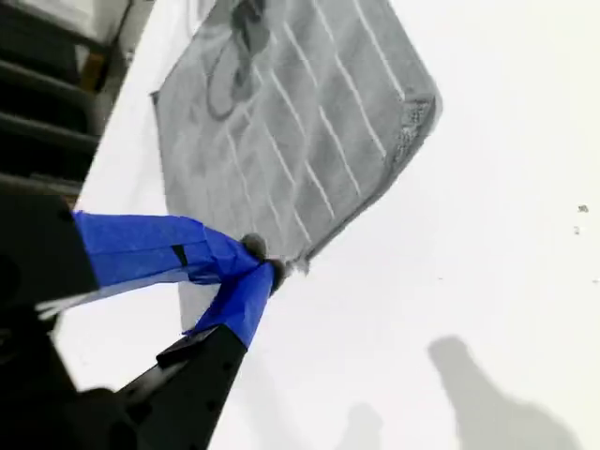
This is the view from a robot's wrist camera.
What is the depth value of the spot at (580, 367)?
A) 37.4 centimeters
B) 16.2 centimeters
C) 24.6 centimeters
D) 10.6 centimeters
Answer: B
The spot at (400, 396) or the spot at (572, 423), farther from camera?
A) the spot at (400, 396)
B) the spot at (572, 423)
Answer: A
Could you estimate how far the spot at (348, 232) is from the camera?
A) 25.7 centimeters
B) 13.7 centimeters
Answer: A
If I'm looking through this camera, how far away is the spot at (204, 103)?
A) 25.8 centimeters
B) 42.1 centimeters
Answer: B
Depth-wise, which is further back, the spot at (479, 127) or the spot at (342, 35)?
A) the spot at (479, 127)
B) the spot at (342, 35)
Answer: B
